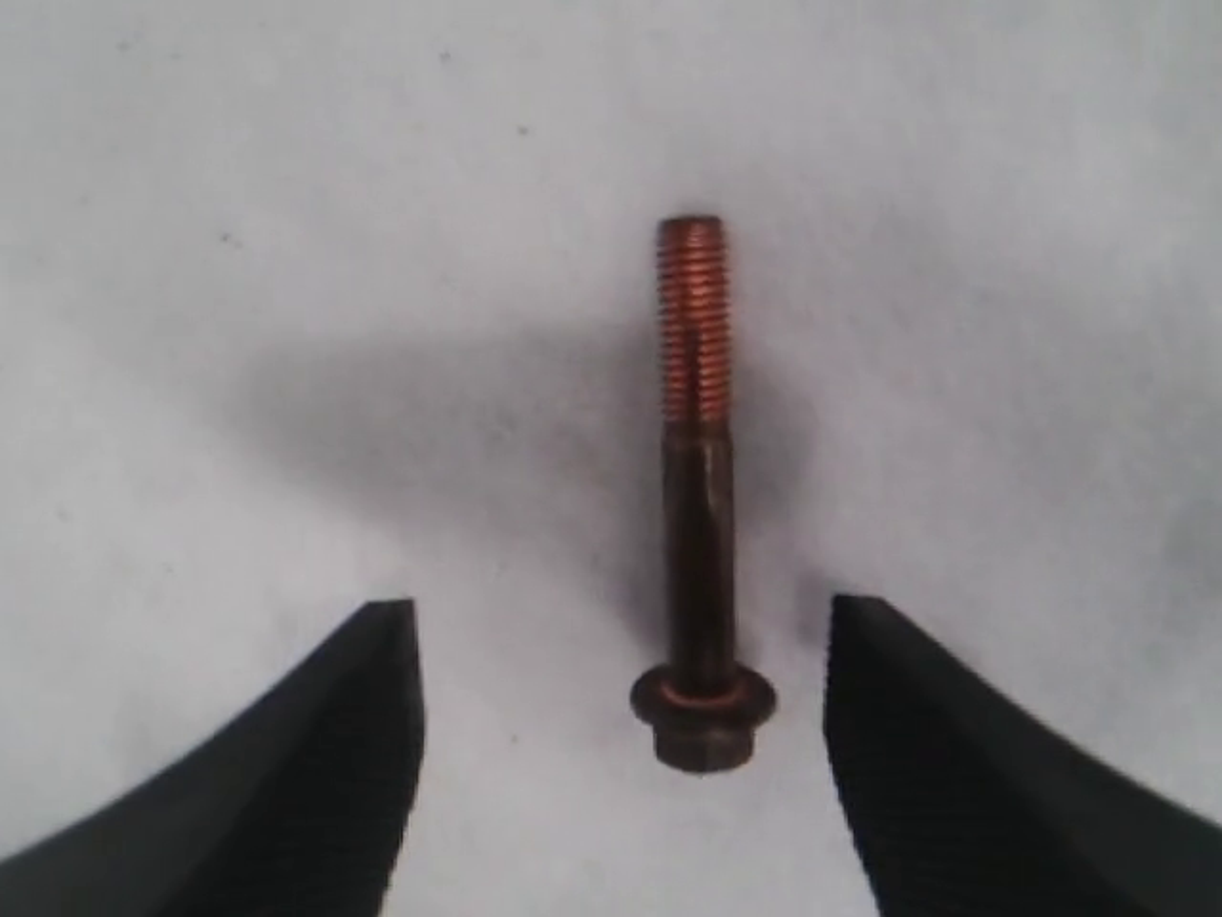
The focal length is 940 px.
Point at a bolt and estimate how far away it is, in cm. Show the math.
Pixel: (697, 495)
Opposite edges: (702, 216), (702, 772)
Size in the image = 772 - 216 = 556 px
Real size ≈ 7.5 cm
Depth = focal length · real size / size in the image = 940 · 7.5 / 556 = 12.7 cm
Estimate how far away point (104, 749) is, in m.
0.187
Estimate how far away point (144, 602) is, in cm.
17.6
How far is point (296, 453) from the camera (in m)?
0.159
